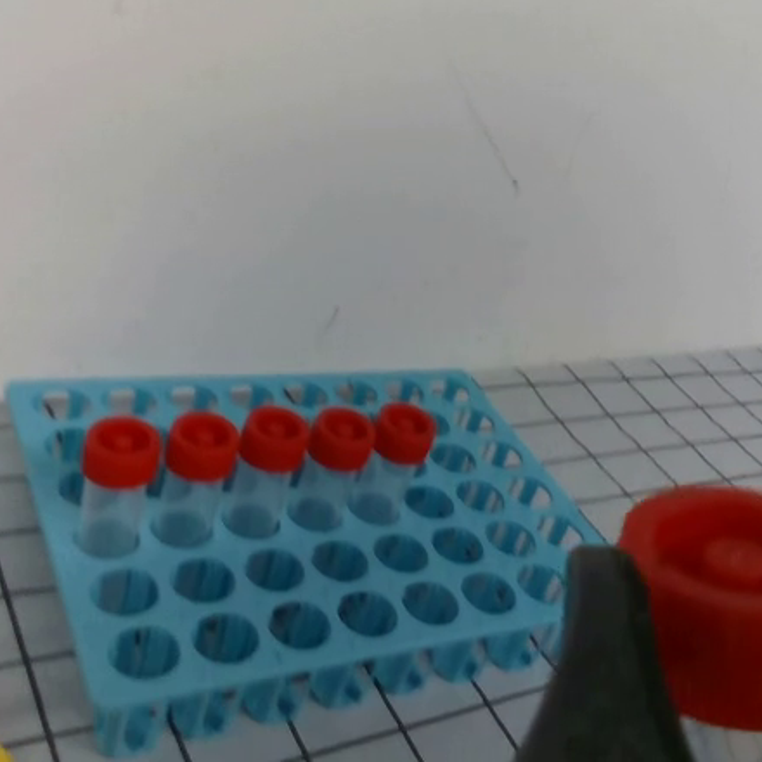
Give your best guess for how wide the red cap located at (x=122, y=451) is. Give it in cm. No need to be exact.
Somewhere near 3 cm.
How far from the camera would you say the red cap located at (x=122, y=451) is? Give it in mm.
About 432 mm from the camera.
